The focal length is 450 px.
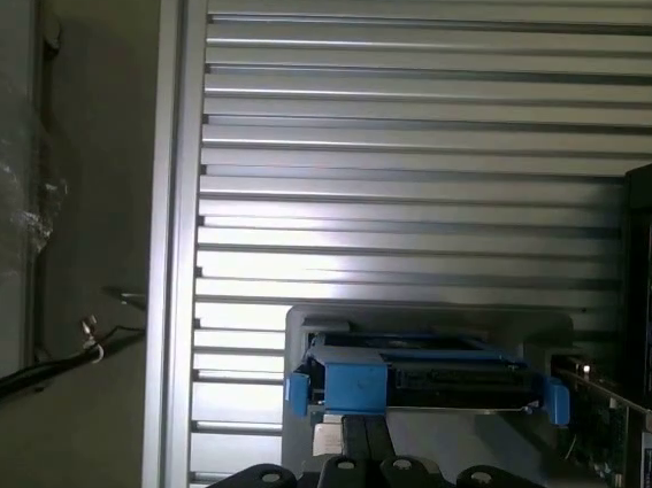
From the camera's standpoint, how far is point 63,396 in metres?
1.187

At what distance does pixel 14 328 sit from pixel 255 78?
3.474ft

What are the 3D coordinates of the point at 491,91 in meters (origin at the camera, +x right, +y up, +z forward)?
(0.128, 0.118, 0.349)

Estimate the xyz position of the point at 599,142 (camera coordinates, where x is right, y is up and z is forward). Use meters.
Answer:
(0.210, 0.078, 0.346)

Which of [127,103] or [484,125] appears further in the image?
[127,103]

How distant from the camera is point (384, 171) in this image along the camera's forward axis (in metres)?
0.349

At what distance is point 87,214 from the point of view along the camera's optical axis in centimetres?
120.3

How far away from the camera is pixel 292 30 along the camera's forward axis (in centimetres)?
35.8

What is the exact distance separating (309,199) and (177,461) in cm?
22.6

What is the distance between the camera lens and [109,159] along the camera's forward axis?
3.969 ft

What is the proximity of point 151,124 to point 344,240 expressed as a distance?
3.409 ft

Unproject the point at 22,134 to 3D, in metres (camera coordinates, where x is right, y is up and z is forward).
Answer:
(-0.727, 0.262, 1.082)

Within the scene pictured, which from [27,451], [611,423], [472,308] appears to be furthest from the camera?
[27,451]

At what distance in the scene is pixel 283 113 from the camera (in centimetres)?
35.5

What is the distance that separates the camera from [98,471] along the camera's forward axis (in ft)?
3.830

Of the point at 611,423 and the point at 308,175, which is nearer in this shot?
the point at 611,423

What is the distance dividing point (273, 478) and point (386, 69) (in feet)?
1.052

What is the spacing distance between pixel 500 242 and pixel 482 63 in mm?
140

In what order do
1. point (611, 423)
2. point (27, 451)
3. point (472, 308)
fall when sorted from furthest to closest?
point (27, 451), point (472, 308), point (611, 423)

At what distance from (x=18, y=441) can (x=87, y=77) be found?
0.999 metres

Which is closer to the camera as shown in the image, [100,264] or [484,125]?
[484,125]

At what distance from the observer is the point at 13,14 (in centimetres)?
115.7

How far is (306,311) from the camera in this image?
1.110ft
